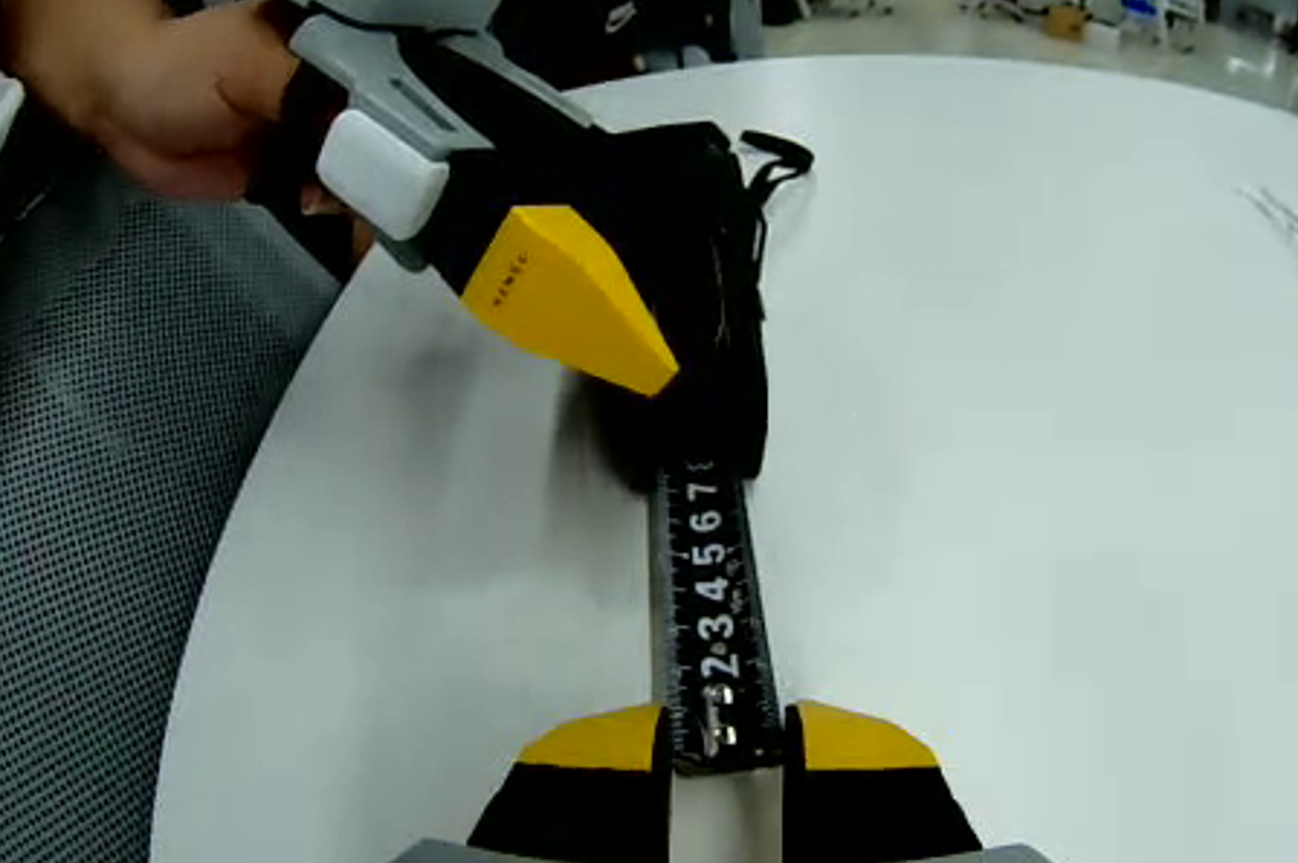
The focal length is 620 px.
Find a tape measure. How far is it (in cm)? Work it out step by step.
Location: (705, 583)
Edges: (662, 624), (759, 608)
Apparent span = sqrt((759 - 662)^2 + (624 - 608)^2) = 98 px
Real span ≈ 2.3 cm
Depth = focal length * real span / apparent span = 620 * 2.3 / 98 = 14.6 cm
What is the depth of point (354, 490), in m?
0.19
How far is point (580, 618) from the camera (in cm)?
15.0
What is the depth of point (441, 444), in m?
0.20
